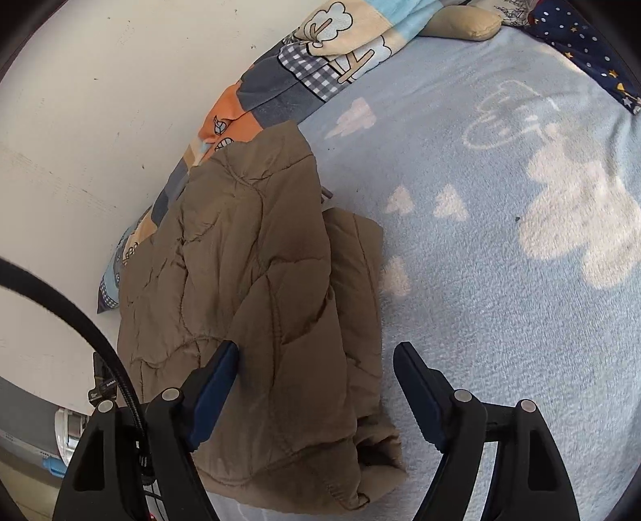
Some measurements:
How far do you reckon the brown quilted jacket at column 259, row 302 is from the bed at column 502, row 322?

13.3 cm

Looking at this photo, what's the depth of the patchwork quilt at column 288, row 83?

37.0 cm

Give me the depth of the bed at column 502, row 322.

10.9 cm

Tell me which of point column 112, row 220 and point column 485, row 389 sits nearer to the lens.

Point column 485, row 389

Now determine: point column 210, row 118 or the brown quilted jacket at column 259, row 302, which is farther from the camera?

Point column 210, row 118

